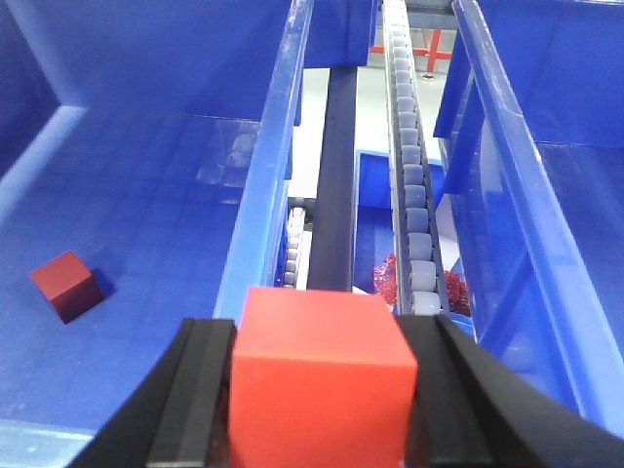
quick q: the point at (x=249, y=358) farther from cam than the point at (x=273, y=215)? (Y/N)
N

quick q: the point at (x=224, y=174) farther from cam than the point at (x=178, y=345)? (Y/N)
Y

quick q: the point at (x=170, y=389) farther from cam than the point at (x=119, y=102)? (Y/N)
N

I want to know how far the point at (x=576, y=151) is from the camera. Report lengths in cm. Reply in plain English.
Somewhere near 58.3 cm.

